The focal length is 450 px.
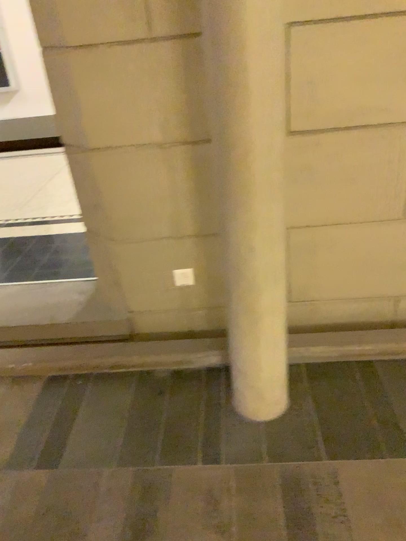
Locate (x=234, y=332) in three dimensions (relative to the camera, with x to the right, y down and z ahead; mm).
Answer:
(116, 239, 1596)

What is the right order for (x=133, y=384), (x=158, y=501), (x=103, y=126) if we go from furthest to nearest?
(x=133, y=384), (x=103, y=126), (x=158, y=501)

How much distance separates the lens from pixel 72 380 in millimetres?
2025

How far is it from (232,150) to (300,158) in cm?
65

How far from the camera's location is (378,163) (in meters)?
1.80

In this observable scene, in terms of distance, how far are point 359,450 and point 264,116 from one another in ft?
3.82

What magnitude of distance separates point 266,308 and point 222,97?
678 millimetres

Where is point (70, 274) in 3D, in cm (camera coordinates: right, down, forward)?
(-88, 7, 298)

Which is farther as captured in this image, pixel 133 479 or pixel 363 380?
pixel 363 380

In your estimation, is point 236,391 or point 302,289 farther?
point 302,289

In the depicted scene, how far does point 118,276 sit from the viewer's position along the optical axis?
2.15 meters

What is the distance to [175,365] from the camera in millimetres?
1996

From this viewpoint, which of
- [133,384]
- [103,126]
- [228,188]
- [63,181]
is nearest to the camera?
[228,188]

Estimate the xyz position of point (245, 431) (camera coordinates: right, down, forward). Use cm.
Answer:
(16, 62, 168)

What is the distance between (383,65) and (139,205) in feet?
3.55

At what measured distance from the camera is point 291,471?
1.51 metres

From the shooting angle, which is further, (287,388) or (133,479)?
(287,388)

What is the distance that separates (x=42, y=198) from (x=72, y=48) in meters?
2.73

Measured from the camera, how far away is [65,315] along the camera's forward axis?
2.32 m

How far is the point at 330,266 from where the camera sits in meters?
2.05

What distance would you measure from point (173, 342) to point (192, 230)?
1.86 feet

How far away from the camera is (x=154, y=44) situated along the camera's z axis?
163 cm

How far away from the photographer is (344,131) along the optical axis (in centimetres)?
175
